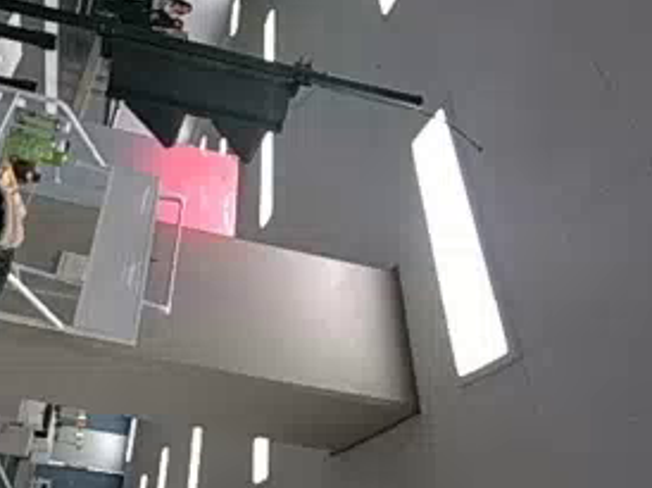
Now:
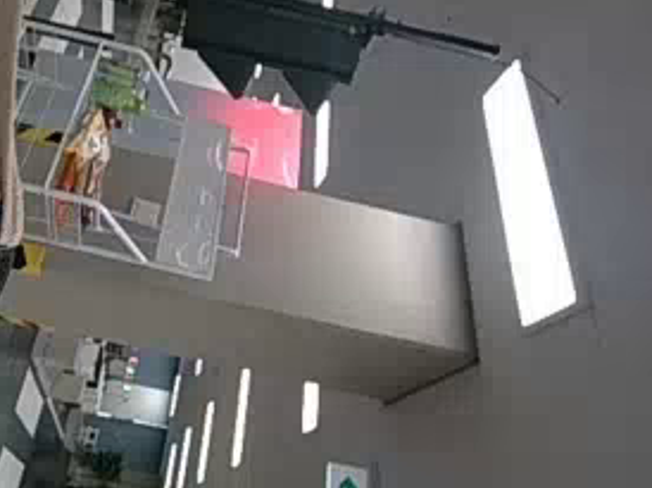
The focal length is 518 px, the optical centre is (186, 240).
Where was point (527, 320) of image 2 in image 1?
[463, 369]
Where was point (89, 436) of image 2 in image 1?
out of view
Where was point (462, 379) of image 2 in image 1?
[405, 429]
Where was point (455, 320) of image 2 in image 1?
[395, 368]
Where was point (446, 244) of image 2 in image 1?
[382, 290]
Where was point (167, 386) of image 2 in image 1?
[123, 430]
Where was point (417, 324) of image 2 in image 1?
[356, 375]
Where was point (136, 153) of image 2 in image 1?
[62, 203]
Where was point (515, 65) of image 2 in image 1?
[438, 115]
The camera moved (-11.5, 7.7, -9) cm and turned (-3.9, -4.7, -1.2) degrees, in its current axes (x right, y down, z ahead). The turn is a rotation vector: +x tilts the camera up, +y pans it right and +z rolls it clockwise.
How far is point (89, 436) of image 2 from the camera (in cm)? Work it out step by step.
In image 1: out of view, so can't triangulate
Depth ≈ 1119.4 cm
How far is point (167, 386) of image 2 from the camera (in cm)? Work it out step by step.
In image 1: (123, 430)
Lens distortion: small
Without the rotation = (123, 430) rotated by (3.9, 4.7, 1.2) degrees = (163, 389)
Shift in x = 163 − 167 = -4 px, too small to triangulate
Depth ≈ 1088.4 cm
